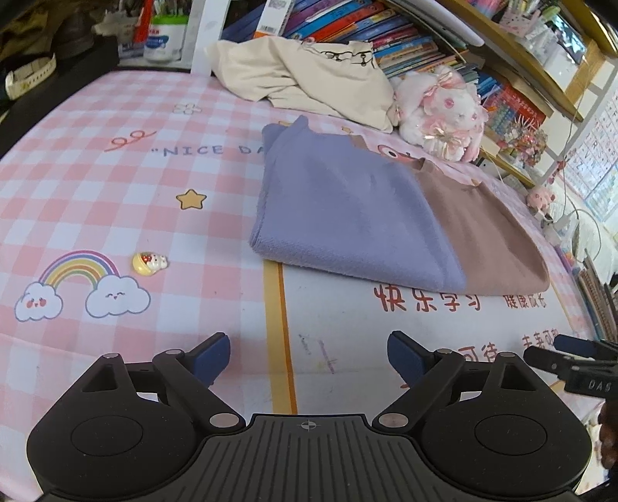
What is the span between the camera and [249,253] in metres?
0.205

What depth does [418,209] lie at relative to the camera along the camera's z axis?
0.919 feet

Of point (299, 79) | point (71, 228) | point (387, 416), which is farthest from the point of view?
point (299, 79)

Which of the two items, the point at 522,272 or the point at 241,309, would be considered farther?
the point at 522,272

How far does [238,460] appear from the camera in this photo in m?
0.047

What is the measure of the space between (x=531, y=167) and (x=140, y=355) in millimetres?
981

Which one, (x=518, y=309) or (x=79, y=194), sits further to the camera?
(x=518, y=309)

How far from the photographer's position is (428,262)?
0.235 m

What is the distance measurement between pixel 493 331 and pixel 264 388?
0.761 ft

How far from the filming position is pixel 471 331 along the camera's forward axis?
0.234 m

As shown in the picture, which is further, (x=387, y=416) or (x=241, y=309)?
(x=241, y=309)

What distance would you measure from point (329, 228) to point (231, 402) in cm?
13.2

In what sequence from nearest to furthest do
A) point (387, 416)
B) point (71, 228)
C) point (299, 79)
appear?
point (387, 416) < point (71, 228) < point (299, 79)

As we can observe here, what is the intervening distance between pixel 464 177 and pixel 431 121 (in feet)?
0.431

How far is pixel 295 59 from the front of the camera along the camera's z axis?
0.381 meters

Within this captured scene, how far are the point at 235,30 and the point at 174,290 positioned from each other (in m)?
0.512

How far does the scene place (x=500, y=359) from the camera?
8.2cm

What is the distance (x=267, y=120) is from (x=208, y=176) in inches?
6.17

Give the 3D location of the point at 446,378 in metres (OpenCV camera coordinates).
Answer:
(0.042, 0.034, 0.077)

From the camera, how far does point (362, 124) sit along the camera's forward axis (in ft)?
1.465

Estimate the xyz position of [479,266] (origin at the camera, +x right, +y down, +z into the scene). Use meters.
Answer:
(0.182, 0.000, 0.272)

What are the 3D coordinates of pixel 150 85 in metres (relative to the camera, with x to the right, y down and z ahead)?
(-0.246, -0.279, 0.328)

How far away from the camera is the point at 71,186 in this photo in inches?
7.07
